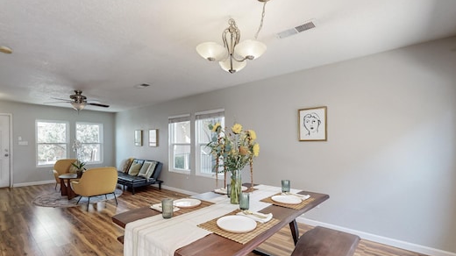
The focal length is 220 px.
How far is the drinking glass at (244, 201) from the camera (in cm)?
176.7
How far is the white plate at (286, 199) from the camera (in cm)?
205.3
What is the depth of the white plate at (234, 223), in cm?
148.6
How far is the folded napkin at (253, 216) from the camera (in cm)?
160.8
